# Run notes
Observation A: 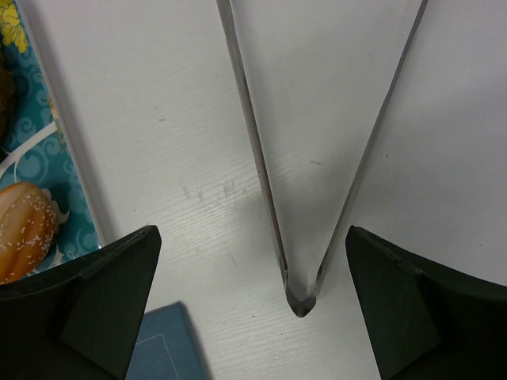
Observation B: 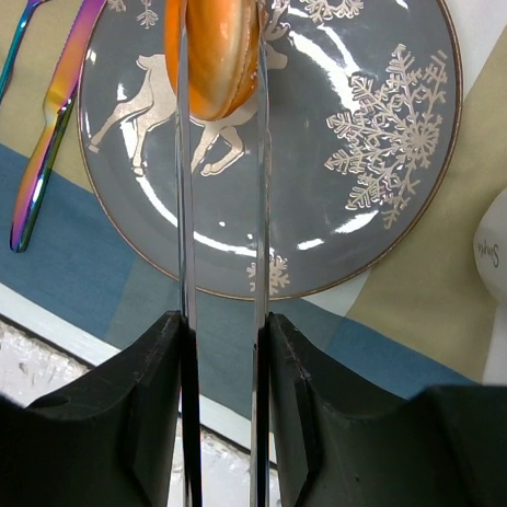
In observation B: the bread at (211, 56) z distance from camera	193 millimeters.
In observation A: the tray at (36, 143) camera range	255 millimeters.
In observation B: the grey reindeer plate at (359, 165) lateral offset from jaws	74 millimeters to the right.
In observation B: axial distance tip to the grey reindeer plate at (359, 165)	114 millimeters.
